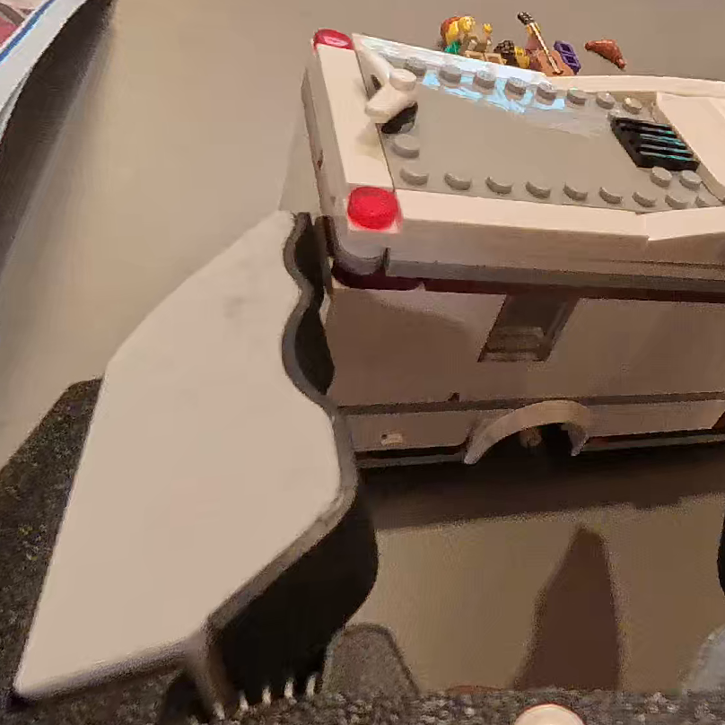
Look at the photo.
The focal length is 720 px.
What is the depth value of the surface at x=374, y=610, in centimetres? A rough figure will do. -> 17 centimetres
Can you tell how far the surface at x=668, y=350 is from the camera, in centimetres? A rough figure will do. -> 15 centimetres
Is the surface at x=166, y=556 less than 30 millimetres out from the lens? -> No
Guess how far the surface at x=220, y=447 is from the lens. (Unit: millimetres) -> 86 millimetres
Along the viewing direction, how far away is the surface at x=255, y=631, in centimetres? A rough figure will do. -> 7 centimetres
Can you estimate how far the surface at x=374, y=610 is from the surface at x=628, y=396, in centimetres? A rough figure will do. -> 7 centimetres
